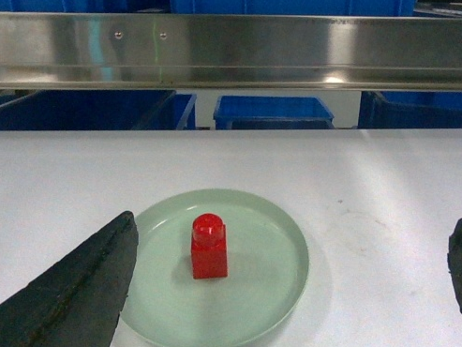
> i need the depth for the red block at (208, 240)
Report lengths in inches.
12.4 inches
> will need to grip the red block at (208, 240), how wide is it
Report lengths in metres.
0.029 metres
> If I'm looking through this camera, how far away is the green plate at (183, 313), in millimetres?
308 millimetres
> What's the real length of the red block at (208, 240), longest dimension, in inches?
2.3 inches
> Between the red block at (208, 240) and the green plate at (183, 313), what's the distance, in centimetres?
6.3 centimetres
